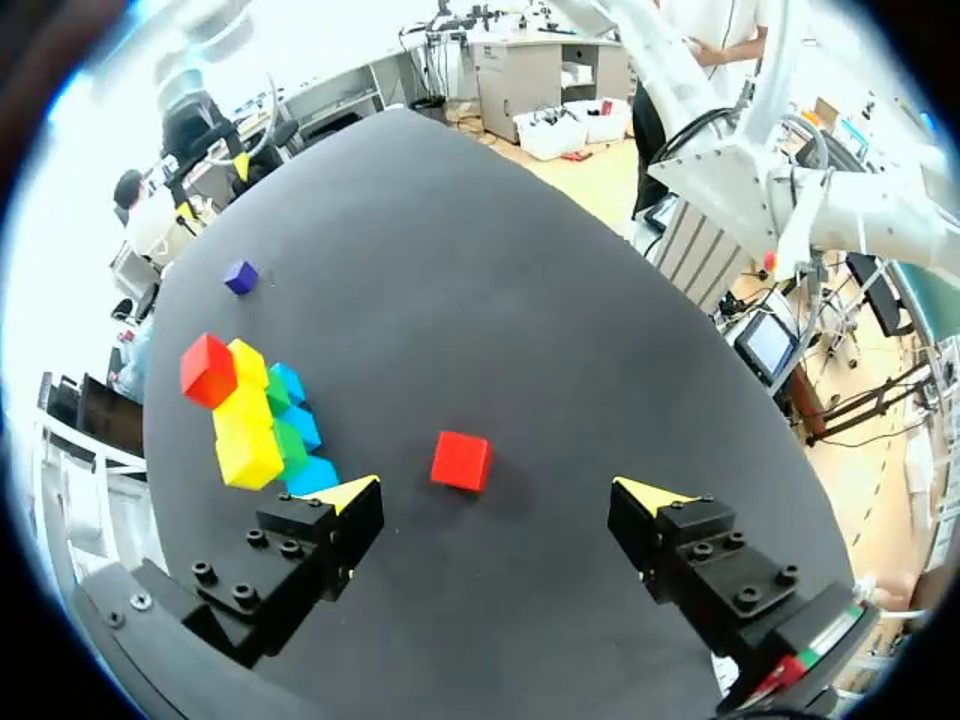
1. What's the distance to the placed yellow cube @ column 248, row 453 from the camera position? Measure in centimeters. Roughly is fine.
13 cm
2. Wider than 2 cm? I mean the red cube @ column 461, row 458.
Yes
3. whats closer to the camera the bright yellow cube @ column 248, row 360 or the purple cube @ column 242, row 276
The bright yellow cube
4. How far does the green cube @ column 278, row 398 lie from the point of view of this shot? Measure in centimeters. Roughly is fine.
19 cm
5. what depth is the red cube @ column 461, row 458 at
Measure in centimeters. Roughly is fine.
18 cm
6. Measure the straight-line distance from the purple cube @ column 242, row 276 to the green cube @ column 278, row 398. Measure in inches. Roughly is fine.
9 in
